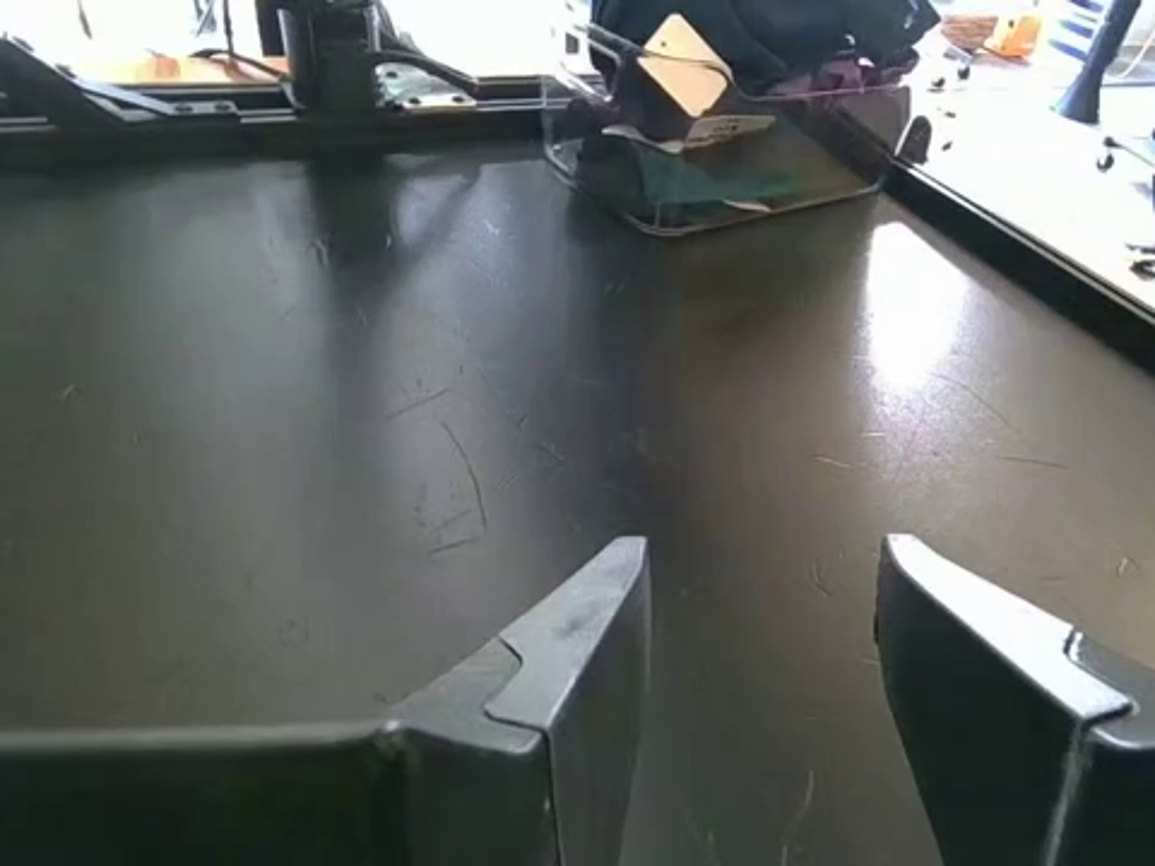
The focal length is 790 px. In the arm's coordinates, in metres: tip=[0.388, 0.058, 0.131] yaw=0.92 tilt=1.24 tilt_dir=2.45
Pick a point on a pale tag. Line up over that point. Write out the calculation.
Pale tag: at (679, 68)
Spot straight below the gripper: below the image
Offset right in the image ~ -0.017 m
Offset up in the image ~ 0.388 m
Image right, in the arm's axes = (cos(yaw), sin(yaw)) = (cos(0.92), sin(0.92)) = (0.606, 0.796)
Image up, in the arm's axes = (-sin(yaw), cos(yaw)) = (-0.796, 0.606)
Move = offset right * image right + offset up * image up = -0.017 * (0.606, 0.796) + 0.388 * (-0.796, 0.606) = (-0.319, 0.222) m
Goal = tip + move = (0.388, 0.058) + (-0.319, 0.222) = (0.069, 0.280) m
Distance to move = sqrt((-0.319)**2 + 0.222**2) = 0.389 m
Lined up before the move (within 0.02 m)? 0.389 >= 0.02, so no
